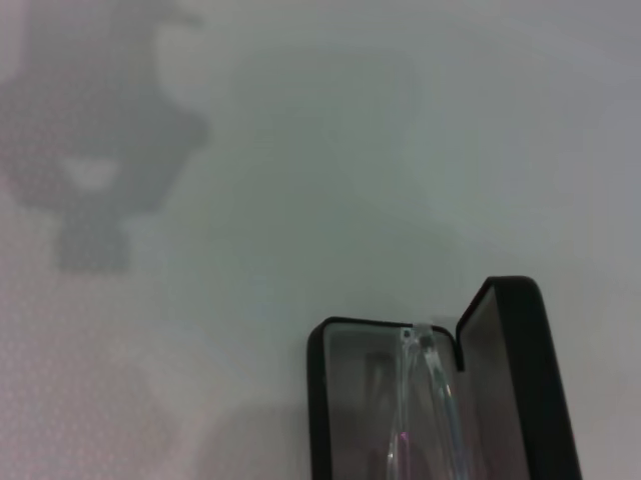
Input: Depth difference? the spot at pixel [587, 234] vs. the spot at pixel [30, 75]. Answer in a sentence.
Output: The difference in camera distance, the spot at pixel [587, 234] minus the spot at pixel [30, 75], is 4.6 inches.
Input: Would you say the spot at pixel [584, 193] lies more than 7 inches from where the camera is?
Output: yes
Input: Depth-wise, which is further back, the case seen at [317, 400] or the spot at pixel [15, 349]? Answer in a sentence.
Output: Of the case seen at [317, 400] and the spot at pixel [15, 349], the camera is farther from the case seen at [317, 400].
Input: By how much does the camera's distance to the spot at pixel [369, 153] exceed its distance to the spot at pixel [313, 396]? Answer in a sentence.
Output: The additional distance from the camera to the spot at pixel [369, 153], beyond the spot at pixel [313, 396], is 3.0 inches.
Input: How far does the spot at pixel [49, 191] lie from the point of view of this shot? Answer in a sentence.
Output: The picture puts the spot at pixel [49, 191] at a depth of 8.9 inches.
